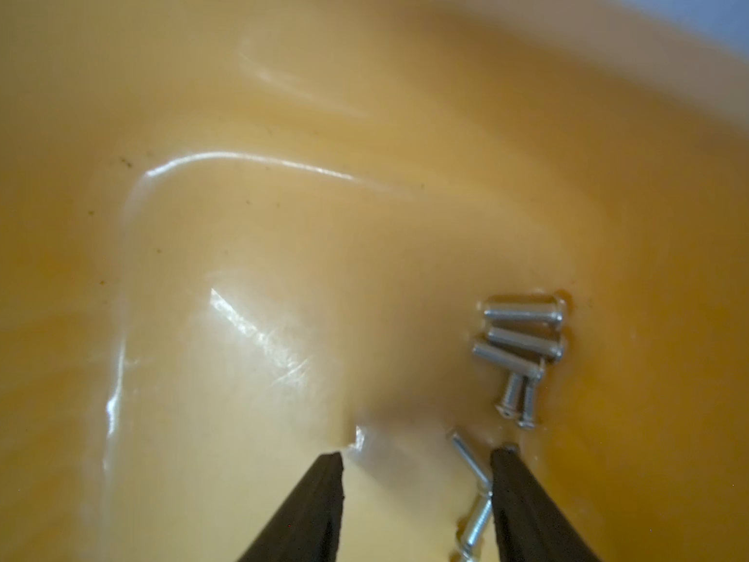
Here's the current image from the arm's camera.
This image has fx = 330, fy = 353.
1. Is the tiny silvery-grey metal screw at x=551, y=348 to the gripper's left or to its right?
I'm going with right.
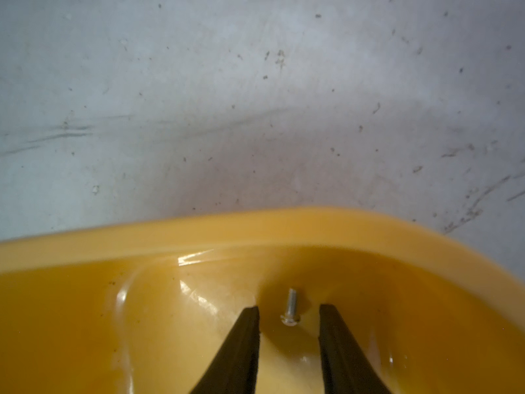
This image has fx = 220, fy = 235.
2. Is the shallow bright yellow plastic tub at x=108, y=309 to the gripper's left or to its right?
I'm going with left.
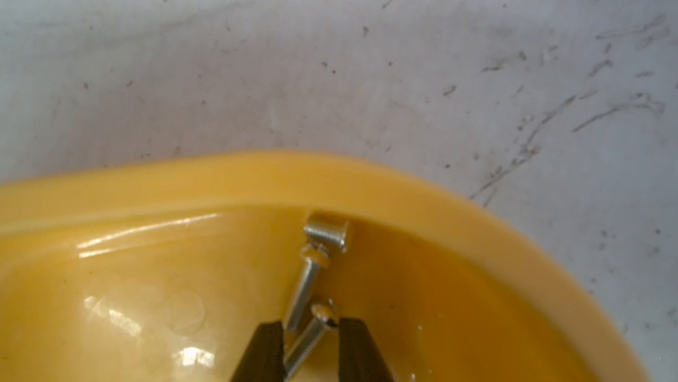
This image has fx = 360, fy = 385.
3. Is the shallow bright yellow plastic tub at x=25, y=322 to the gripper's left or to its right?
I'm going with left.
